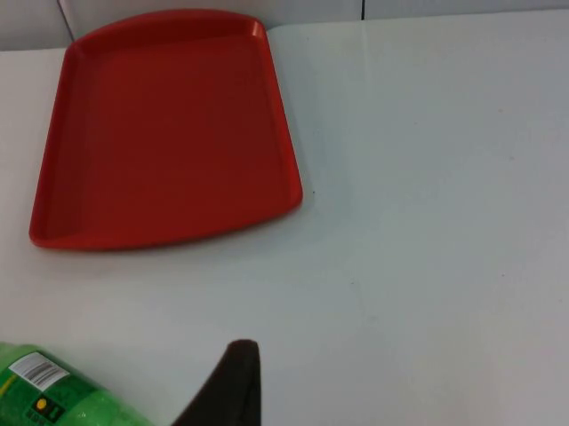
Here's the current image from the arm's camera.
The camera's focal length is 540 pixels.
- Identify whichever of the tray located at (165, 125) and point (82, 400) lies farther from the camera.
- The tray located at (165, 125)
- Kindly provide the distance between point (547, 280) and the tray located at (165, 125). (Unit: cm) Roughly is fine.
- 41 centimetres
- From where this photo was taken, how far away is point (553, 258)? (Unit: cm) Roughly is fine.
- 46 centimetres
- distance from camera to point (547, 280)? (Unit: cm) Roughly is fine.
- 45 centimetres
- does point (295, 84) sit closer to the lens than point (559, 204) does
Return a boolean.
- False
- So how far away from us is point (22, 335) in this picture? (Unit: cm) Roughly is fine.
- 45 centimetres
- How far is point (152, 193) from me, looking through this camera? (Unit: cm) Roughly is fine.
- 54 centimetres
